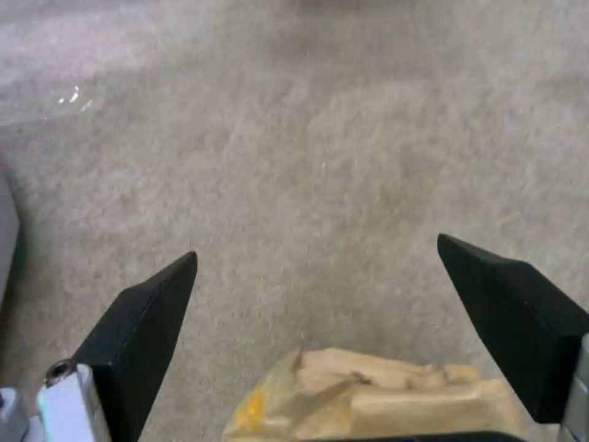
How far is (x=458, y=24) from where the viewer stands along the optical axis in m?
0.655

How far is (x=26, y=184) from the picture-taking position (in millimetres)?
417

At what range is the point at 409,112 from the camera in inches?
20.51

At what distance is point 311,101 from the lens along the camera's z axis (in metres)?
0.522

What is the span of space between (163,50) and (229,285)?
39.6 centimetres

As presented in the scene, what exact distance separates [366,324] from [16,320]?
1.288ft

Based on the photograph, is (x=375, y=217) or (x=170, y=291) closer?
(x=170, y=291)

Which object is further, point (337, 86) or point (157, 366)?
point (337, 86)

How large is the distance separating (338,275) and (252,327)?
11.5 cm

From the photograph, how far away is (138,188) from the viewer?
0.423 m

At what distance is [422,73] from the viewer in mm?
570

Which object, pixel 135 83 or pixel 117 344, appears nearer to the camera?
pixel 117 344

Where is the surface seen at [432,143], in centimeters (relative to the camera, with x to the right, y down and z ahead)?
(22.6, -9.1, 48.8)

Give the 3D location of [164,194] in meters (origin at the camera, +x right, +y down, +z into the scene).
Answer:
(-0.178, -0.026, 0.421)

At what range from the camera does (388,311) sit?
0.359m

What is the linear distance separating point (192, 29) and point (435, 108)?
478 mm

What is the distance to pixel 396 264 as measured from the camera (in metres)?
0.387
